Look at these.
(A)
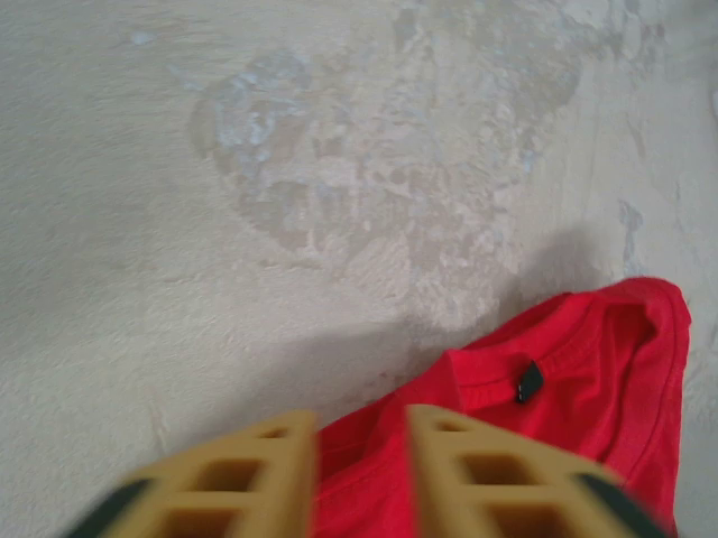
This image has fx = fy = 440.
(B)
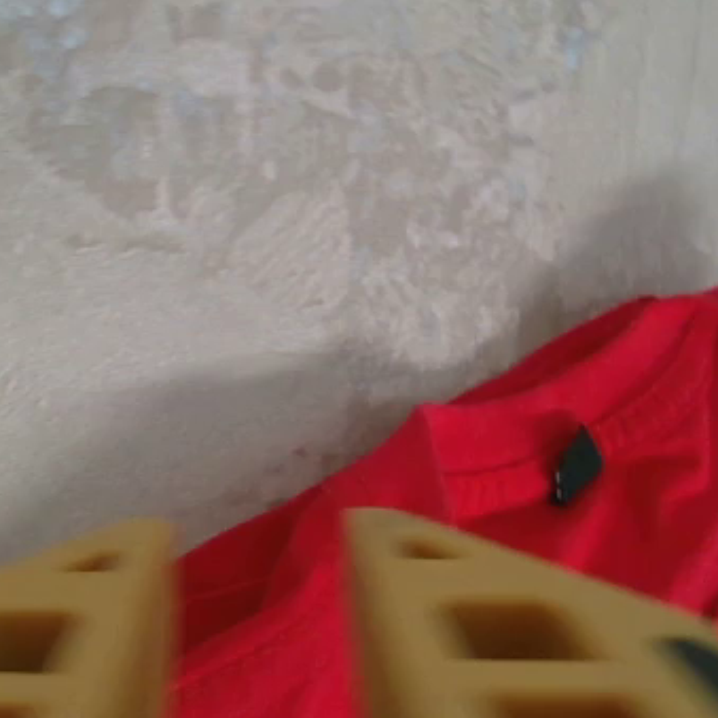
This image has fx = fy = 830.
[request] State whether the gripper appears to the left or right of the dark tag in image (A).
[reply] left
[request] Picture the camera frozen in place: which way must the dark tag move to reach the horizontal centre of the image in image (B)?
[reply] left
